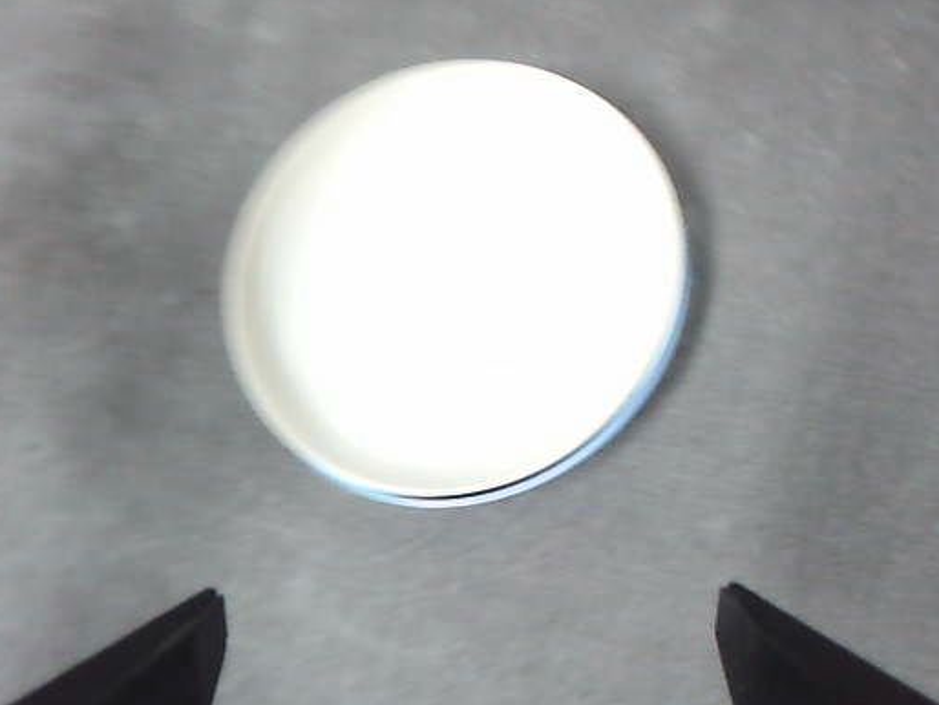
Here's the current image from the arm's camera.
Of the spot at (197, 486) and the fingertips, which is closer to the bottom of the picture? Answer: The fingertips
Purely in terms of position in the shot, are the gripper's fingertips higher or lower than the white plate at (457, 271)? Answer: Lower
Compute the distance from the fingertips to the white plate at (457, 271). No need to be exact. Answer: Approximately 29 cm
